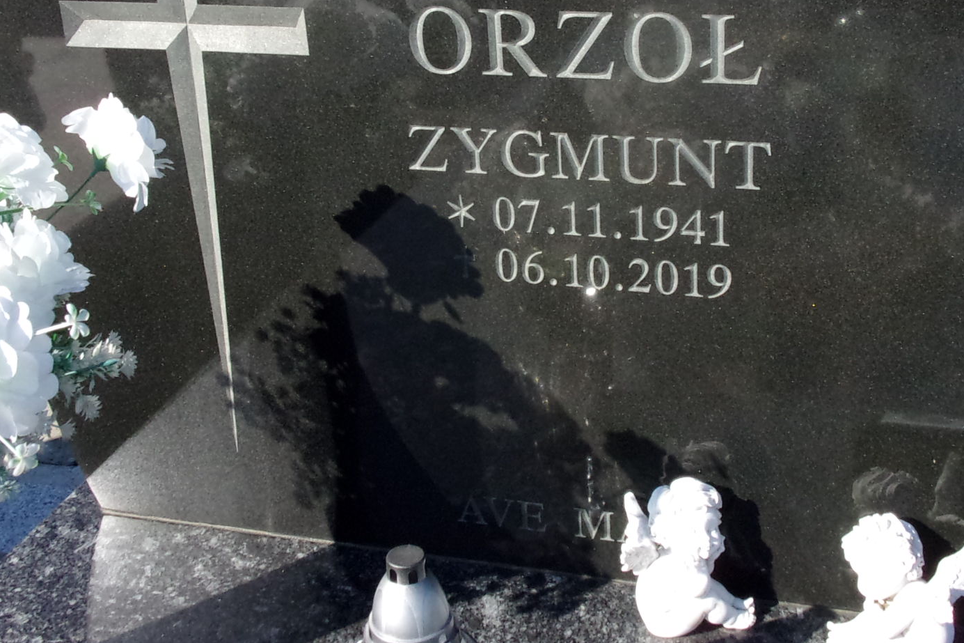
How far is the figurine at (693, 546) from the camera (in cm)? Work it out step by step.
Opposite edges: (684, 476), (732, 629)
True size ≈ 15.5 cm
Apparent size = √((732 - 684)² + (629 - 476)²) = 160 px
Focal length ≈ 1460 px
Distance = focal length · true size / apparent size = 1460 · 15.5 / 160 = 141.4 cm
